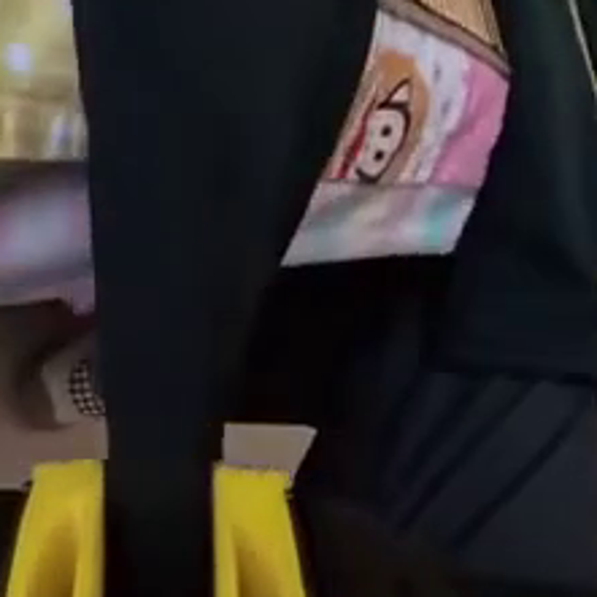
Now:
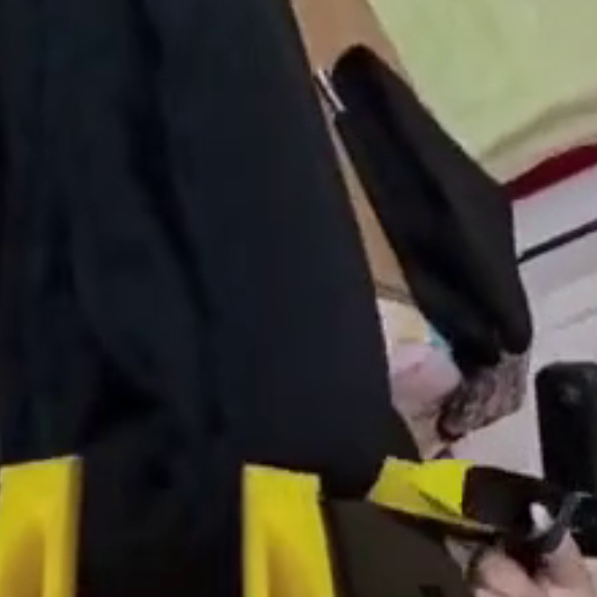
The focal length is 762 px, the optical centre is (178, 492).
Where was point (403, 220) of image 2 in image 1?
out of view
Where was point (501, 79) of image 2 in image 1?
out of view
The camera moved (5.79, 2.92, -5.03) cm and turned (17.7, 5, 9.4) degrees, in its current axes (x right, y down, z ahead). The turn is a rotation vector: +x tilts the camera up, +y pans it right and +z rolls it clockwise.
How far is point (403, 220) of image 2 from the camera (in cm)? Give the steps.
In image 1: out of view, so can't triangulate
Depth ~ 75.3 cm
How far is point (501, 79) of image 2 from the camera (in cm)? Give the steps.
In image 1: out of view, so can't triangulate
Depth ~ 163.3 cm
